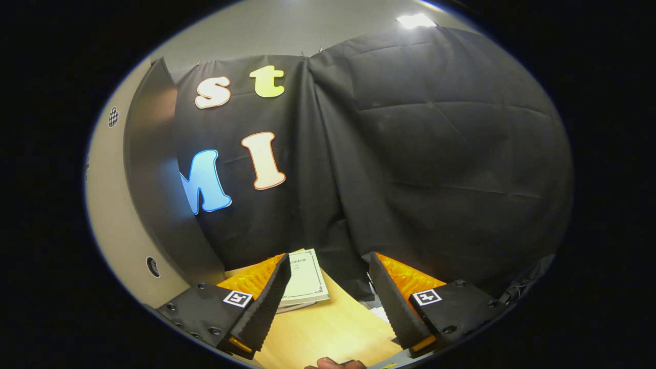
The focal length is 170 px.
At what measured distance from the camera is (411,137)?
53.5 centimetres

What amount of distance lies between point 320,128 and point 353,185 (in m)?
0.39

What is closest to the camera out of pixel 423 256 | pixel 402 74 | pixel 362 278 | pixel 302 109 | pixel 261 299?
pixel 261 299

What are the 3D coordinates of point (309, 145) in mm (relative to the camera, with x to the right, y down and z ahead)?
(-103, -266, 857)

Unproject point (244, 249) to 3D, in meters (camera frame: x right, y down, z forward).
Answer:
(-0.437, 0.361, 0.718)

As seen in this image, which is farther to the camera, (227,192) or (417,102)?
(227,192)

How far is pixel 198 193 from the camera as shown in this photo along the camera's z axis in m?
0.56

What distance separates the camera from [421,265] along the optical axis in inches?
23.87

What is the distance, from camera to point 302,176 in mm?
890

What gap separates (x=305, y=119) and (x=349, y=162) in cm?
38.1

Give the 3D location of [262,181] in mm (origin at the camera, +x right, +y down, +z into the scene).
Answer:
(-332, -42, 770)

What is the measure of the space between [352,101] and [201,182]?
807 mm

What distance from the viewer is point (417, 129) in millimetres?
511

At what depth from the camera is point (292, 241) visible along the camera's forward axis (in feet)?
2.97

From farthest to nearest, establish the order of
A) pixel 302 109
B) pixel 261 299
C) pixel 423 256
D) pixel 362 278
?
pixel 362 278 → pixel 302 109 → pixel 423 256 → pixel 261 299

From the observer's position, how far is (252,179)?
2.437 feet

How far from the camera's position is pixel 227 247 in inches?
25.74

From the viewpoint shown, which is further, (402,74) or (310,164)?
(310,164)

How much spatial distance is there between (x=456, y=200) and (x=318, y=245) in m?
0.82

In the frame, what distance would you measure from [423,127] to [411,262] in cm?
67.3

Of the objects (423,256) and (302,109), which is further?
(302,109)

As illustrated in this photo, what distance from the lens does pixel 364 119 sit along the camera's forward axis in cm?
65.2

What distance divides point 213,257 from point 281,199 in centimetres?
48.6
